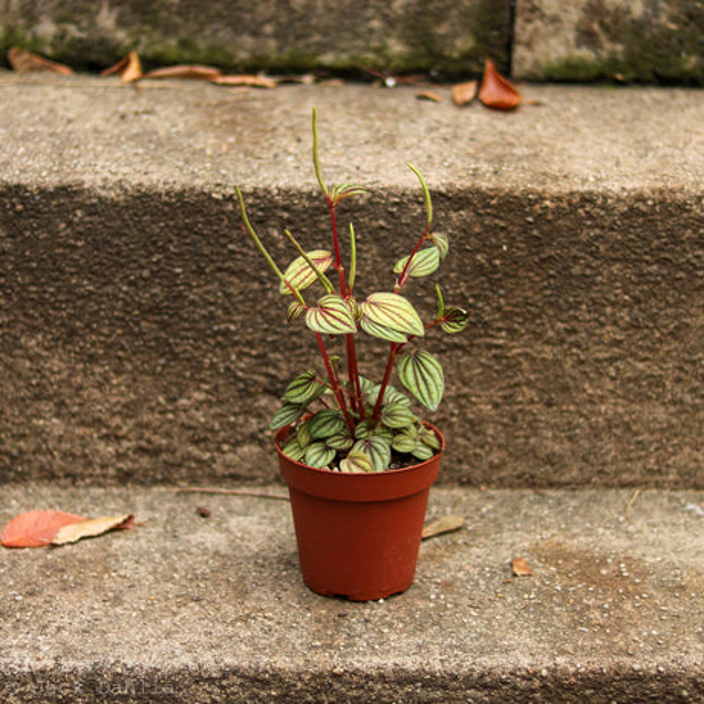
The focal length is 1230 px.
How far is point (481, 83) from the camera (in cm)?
90.3
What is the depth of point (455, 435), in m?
0.820
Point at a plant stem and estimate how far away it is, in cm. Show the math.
Pixel: (334, 383)
Opposite edges: (316, 332), (352, 433)
Apparent size = √((352 - 316)² + (433 - 332)²) = 107 px
True size ≈ 6.1 cm
Distance from the camera = focal length × true size / apparent size = 1230 × 6.1 / 107 = 70.1 cm
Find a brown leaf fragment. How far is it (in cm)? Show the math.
Pixel: (92, 528)
Opposite edges: (52, 541), (133, 518)
Apparent size = √((133 - 52)² + (541 - 518)²) = 84 px
True size ≈ 5.3 cm
Distance from the camera = focal length × true size / apparent size = 1230 × 5.3 / 84 = 77.6 cm
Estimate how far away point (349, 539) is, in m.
0.688
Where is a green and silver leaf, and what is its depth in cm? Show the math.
Pixel: (391, 314)
Opposite edges: (360, 303), (424, 329)
Apparent size = √((424 - 360)² + (329 - 303)²) = 69 px
True size ≈ 3.7 cm
Distance from the camera = focal length × true size / apparent size = 1230 × 3.7 / 69 = 66.0 cm
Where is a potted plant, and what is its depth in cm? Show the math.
Pixel: (357, 413)
Opposite edges: (316, 120), (361, 597)
Apparent size = √((361 - 316)² + (597 - 120)²) = 479 px
True size ≈ 26.9 cm
Distance from the camera = focal length × true size / apparent size = 1230 × 26.9 / 479 = 69.1 cm
